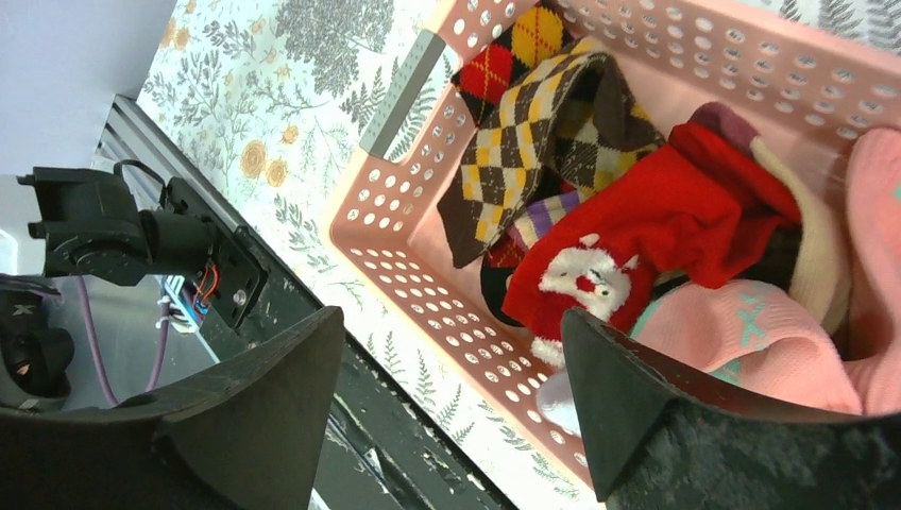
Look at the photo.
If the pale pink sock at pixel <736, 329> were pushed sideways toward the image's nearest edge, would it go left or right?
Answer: right
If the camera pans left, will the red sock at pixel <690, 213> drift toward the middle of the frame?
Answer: no
